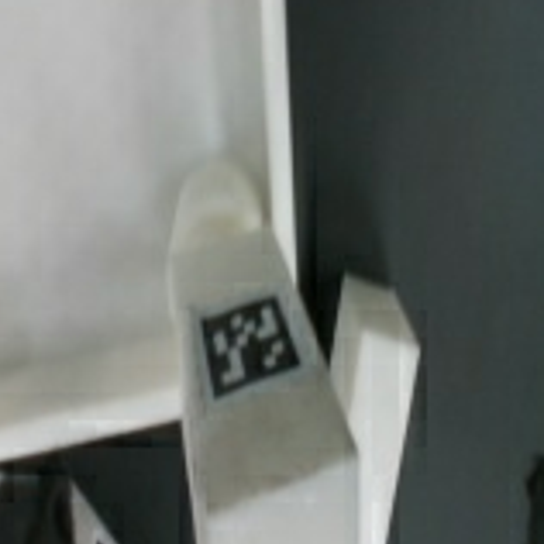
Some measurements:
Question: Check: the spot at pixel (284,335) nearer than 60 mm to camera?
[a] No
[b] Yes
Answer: [a]

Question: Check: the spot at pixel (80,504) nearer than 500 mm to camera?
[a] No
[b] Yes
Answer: [b]

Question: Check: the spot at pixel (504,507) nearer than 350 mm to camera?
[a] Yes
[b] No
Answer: [a]

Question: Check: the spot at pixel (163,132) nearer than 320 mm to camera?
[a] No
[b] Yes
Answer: [b]

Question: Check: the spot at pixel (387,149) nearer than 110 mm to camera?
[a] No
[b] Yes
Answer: [a]

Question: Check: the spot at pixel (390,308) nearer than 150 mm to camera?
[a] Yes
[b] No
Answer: [b]

